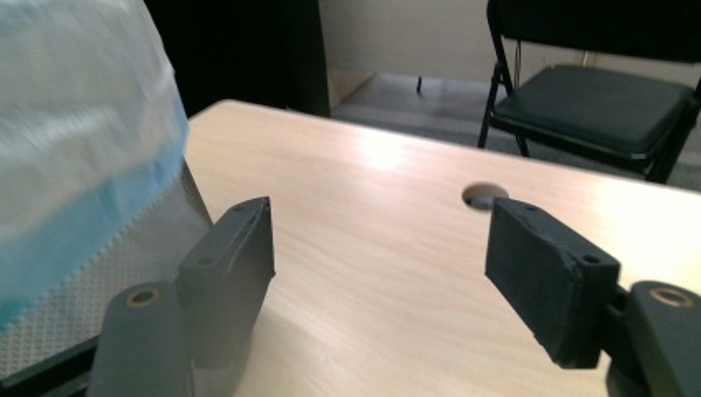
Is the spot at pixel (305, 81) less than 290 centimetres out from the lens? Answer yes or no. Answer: Yes
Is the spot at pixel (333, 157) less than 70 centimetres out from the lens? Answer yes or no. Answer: Yes
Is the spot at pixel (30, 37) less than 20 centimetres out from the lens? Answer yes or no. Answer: Yes
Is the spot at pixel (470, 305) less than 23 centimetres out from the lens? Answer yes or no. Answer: No
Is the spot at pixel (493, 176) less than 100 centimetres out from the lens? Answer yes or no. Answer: Yes
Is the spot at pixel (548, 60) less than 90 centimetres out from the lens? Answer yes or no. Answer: No
